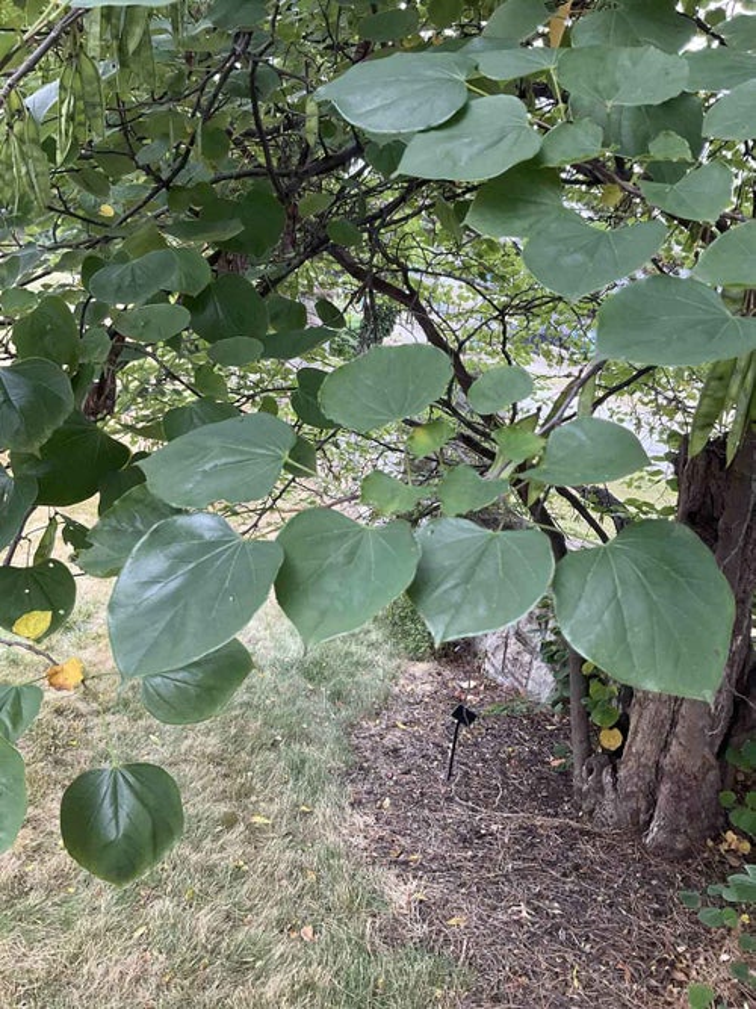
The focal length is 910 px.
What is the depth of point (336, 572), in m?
0.493
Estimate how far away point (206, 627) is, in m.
0.479
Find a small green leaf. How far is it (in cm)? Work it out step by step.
Pixel: (649, 608)
Edges: (569, 554), (723, 663)
Size in the image = √((723 − 569)² + (663 − 554)²) = 189 px
Actual size ≈ 10.0 cm
Distance = focal length × actual size ÷ size in the image = 910 × 10.0 ÷ 189 = 48.1 cm
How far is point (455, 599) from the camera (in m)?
0.483
